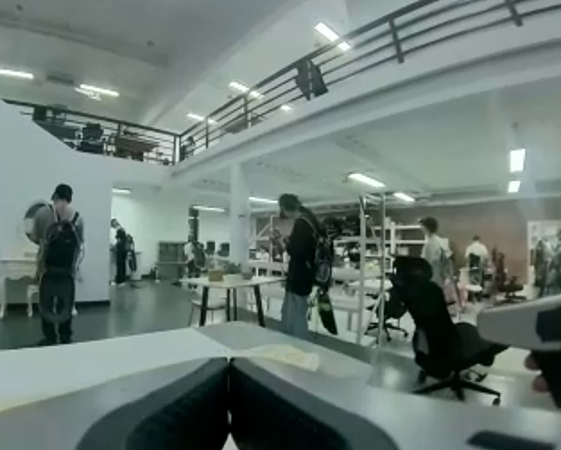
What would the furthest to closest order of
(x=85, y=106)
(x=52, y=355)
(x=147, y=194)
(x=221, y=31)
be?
(x=85, y=106) → (x=147, y=194) → (x=221, y=31) → (x=52, y=355)

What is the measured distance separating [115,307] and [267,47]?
6.066 m

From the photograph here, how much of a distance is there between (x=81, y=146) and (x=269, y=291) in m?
4.808

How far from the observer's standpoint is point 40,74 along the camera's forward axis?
5094 mm

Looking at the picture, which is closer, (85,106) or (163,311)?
(163,311)

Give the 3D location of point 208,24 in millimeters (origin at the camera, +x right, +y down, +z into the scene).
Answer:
(-1358, -4297, 4800)

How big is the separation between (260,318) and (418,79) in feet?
8.852

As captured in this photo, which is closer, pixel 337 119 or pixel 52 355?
pixel 52 355

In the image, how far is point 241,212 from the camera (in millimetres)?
4205

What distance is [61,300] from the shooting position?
1866 millimetres

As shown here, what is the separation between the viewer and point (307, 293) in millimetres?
2225

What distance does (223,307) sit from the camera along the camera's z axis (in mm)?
2532

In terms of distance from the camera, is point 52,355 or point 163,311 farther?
point 163,311

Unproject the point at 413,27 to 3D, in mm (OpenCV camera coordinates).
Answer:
(1553, -2142, 2541)

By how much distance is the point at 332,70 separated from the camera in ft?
11.126

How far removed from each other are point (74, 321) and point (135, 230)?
326.1cm

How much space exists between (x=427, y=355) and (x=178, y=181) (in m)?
5.456

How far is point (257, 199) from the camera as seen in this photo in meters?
6.016

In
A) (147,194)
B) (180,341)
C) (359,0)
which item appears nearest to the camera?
(180,341)

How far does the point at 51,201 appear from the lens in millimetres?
2929

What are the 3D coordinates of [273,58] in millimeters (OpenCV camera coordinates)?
(-51, -3930, 5811)

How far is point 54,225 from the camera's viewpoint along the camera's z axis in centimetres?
188.5

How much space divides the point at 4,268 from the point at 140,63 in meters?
6.138
